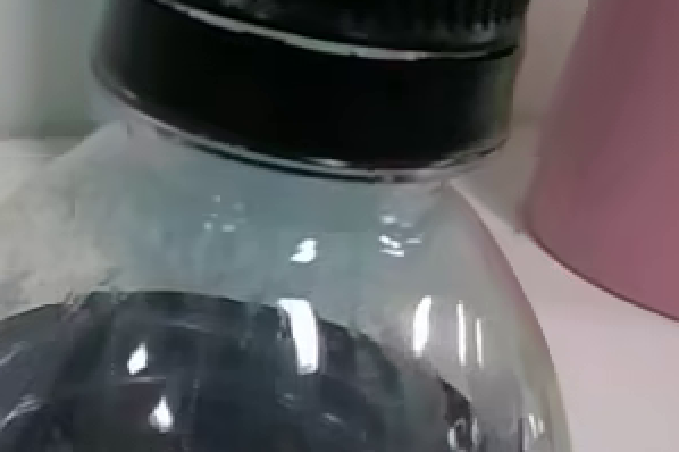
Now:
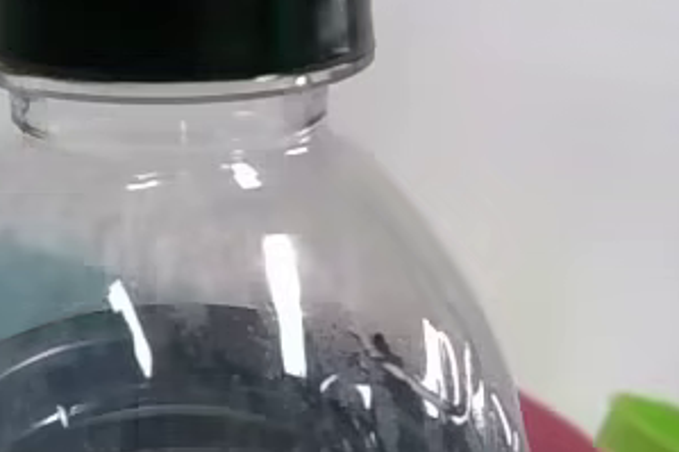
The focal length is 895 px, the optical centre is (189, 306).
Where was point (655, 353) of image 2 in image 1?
out of view
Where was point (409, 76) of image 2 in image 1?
out of view
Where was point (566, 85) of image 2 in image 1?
out of view
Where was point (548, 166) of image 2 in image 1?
out of view
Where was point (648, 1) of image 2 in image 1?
out of view
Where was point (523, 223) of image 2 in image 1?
out of view
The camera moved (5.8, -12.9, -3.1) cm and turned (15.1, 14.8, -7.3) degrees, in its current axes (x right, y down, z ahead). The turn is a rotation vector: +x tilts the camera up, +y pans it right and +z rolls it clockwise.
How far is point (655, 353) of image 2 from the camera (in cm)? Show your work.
Match in image 1: out of view, so can't triangulate
Estimated depth ≈ 76.1 cm
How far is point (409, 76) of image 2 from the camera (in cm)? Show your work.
Match in image 1: out of view, so can't triangulate
Estimated depth ≈ 53.8 cm
